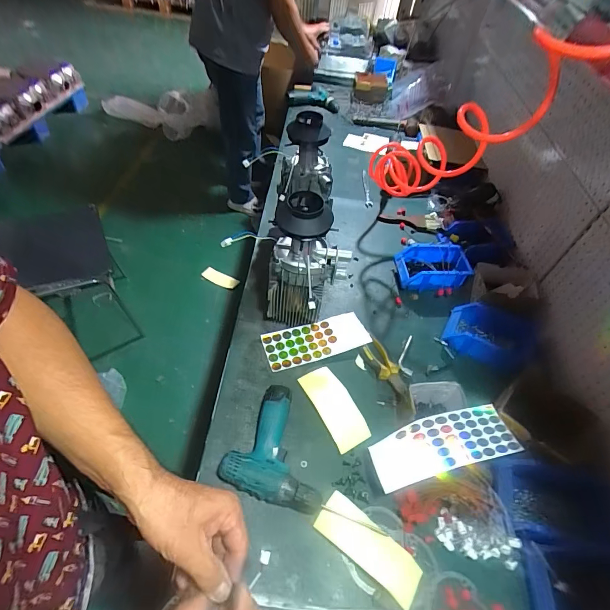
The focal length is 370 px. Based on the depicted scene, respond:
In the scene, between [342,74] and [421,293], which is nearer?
[421,293]

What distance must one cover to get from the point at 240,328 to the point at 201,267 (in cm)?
107.3

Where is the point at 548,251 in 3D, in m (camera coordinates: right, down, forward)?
(0.627, -0.138, 0.953)

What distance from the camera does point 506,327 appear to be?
90.6 cm

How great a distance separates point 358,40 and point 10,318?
1842 millimetres

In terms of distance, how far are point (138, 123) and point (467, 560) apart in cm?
272.9

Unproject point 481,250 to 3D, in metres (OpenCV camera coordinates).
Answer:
(0.514, -0.157, 1.076)

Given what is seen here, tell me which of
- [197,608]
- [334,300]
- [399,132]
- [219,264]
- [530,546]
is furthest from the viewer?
[219,264]

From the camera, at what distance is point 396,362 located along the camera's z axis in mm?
857

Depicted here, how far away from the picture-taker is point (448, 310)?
97.7 cm

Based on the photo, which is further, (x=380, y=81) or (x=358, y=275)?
(x=380, y=81)

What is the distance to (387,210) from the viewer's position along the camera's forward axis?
1271 mm

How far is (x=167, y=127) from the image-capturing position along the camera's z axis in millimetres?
2328

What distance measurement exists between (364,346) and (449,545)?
16.09 inches

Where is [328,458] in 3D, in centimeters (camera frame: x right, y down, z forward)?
(4.6, 29.8, 71.7)

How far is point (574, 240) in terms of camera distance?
2.832ft

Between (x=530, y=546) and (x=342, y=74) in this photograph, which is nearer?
(x=530, y=546)

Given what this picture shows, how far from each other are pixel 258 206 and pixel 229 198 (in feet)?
0.55

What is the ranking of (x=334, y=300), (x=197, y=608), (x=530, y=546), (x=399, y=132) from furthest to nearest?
(x=399, y=132) > (x=334, y=300) > (x=530, y=546) > (x=197, y=608)

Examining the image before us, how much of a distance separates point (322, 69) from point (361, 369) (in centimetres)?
143.6

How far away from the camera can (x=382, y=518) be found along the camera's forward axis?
0.66 metres

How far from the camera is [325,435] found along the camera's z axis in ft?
2.44

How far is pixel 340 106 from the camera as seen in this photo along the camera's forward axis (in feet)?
5.60
